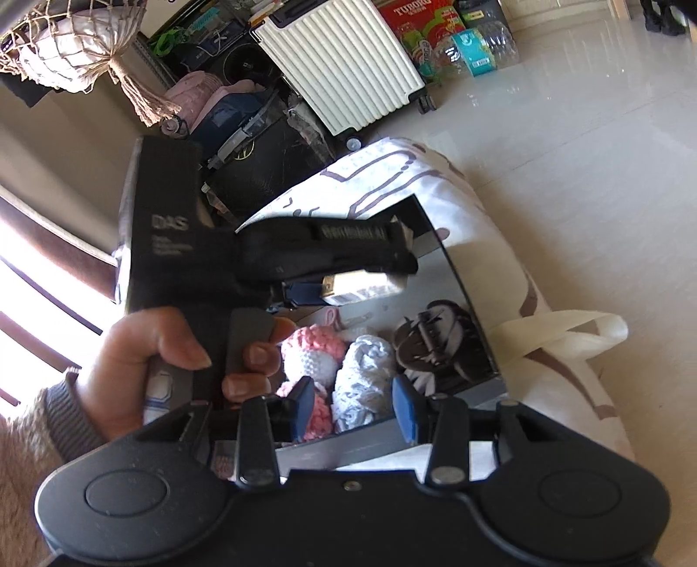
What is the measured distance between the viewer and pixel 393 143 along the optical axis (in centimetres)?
48.4

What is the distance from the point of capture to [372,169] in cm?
47.1

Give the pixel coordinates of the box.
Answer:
[458, 284]

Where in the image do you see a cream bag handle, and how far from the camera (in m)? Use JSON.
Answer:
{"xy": [566, 336], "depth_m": 0.192}

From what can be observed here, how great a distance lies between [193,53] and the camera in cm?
96.4

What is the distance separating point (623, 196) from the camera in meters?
0.38

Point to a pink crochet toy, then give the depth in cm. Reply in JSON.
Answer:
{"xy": [312, 345], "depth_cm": 25.4}

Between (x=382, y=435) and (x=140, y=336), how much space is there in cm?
13.9

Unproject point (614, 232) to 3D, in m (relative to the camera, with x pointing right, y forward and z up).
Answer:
(0.388, 0.366, 0.105)

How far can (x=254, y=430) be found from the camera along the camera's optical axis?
7.2 cm

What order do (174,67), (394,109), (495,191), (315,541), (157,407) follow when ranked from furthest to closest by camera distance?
(174,67), (394,109), (495,191), (157,407), (315,541)

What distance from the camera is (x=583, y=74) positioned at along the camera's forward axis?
0.59m

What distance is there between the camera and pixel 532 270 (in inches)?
16.71

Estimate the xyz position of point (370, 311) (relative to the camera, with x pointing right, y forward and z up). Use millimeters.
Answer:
(13, 303, -8)

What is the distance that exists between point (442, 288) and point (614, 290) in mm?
283

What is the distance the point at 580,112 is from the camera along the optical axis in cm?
52.5

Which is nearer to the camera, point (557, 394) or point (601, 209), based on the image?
point (557, 394)

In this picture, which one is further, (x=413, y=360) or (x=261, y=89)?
(x=261, y=89)

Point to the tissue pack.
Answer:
(362,286)

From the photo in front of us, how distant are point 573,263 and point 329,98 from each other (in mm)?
827

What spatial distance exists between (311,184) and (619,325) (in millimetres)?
502
